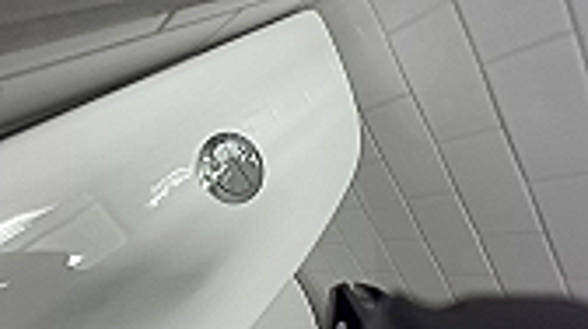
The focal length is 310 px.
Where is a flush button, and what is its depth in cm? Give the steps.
Pixel: (229, 166)
Edges: (197, 168), (264, 168)
Span in the image = 264 − 197 = 67 px
Physical span ≈ 5.8 cm
Depth = focal length × physical span ÷ span in the image = 310 × 5.8 ÷ 67 = 26.8 cm
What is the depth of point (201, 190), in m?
0.237
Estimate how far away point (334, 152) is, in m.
0.348
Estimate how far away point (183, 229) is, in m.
0.222
